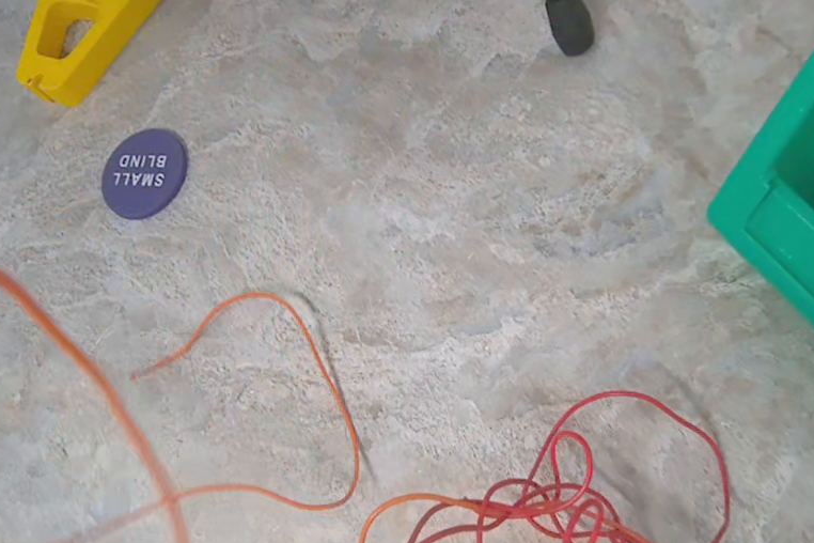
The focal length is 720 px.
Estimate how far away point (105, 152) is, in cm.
39.9
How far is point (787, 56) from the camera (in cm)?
32.4
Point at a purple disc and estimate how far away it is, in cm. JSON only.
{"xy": [149, 165], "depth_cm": 38.4}
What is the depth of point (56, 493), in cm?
34.0
